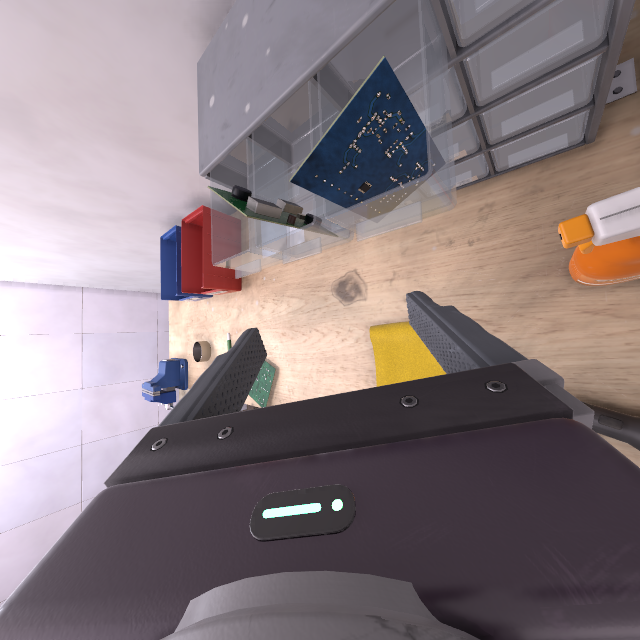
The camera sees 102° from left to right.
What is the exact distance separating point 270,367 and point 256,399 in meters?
0.118

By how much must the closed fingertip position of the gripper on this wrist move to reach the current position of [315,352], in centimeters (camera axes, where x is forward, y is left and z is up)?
(42.2, 2.0, -7.3)

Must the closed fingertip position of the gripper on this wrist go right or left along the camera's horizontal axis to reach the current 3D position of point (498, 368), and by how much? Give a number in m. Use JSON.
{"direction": "right", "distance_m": 0.038}

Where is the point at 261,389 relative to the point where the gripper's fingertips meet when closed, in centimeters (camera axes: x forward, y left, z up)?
(53.9, 17.4, -19.2)

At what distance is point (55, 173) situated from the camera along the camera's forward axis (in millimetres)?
633

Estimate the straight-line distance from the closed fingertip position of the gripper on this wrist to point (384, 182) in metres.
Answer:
0.115

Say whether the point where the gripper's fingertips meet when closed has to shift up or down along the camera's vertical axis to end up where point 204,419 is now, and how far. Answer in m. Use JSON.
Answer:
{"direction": "down", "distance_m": 0.027}

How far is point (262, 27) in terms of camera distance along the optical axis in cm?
25.5

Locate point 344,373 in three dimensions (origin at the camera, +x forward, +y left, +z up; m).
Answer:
(0.552, -0.053, -0.115)

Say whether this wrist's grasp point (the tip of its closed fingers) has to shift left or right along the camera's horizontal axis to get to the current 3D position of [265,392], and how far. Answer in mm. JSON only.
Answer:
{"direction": "left", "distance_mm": 160}

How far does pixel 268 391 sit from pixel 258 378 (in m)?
0.054

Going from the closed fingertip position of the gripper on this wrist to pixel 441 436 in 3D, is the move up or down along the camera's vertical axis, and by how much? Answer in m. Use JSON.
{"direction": "down", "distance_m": 0.020}

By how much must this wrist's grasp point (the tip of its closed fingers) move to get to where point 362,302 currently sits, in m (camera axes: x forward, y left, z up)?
(0.339, -0.078, 0.040)

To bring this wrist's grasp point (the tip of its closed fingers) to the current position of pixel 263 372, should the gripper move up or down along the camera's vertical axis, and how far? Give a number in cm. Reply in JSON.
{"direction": "down", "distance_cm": 14.3}

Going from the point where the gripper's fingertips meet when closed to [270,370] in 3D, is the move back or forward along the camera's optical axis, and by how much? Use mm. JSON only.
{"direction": "forward", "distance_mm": 514}

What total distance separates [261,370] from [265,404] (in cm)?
9.4

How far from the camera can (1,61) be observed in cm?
37.8

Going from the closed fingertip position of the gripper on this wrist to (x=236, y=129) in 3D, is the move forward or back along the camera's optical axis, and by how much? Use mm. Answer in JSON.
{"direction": "forward", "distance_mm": 99}

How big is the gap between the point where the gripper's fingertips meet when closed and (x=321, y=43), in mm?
224

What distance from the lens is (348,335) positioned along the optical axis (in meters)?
0.546
